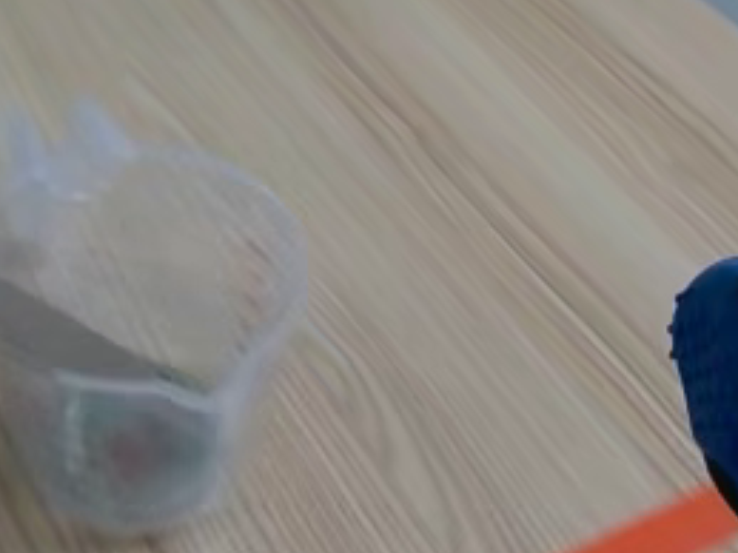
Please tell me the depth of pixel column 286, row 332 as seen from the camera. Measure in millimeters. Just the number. 402
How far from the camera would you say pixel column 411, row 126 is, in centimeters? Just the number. 50
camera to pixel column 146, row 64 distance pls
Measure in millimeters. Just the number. 500
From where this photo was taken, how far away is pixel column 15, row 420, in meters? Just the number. 0.36
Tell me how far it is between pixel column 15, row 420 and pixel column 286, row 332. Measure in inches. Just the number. 4
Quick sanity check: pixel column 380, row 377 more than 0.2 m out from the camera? Yes
